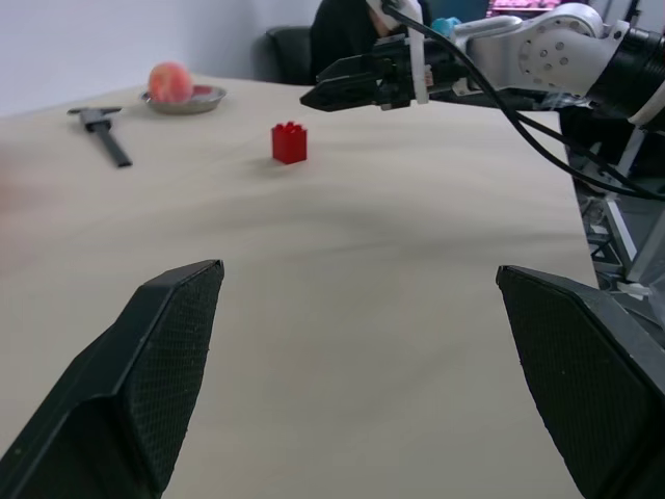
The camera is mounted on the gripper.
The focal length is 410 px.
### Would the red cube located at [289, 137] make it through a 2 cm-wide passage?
no

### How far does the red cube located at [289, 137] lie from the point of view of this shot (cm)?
about 47.5 cm

